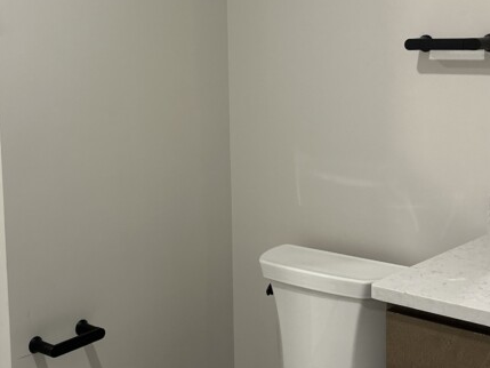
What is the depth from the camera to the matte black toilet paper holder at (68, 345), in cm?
226.5
